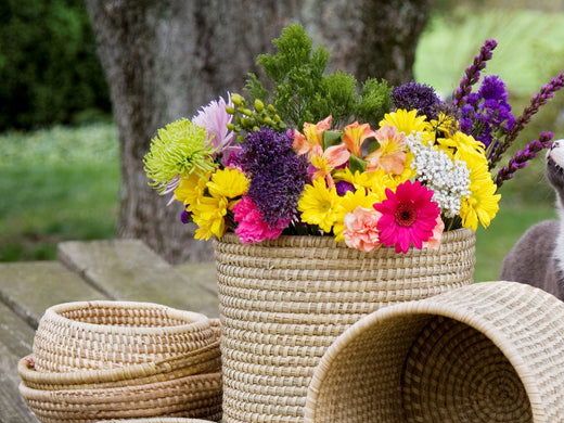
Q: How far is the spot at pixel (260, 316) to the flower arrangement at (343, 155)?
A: 0.20 m
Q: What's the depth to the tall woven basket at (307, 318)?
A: 1.85 m
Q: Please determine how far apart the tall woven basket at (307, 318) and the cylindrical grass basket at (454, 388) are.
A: 0.24 m
